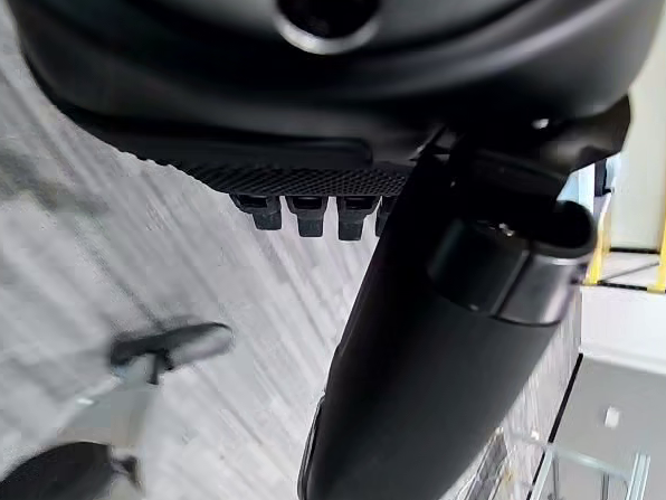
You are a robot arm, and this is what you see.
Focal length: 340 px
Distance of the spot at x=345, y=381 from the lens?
approx. 9.1 cm
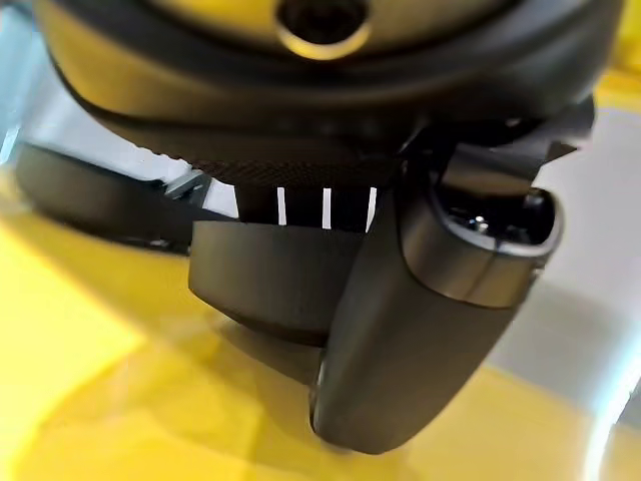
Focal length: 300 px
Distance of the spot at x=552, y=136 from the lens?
approx. 6.2 cm
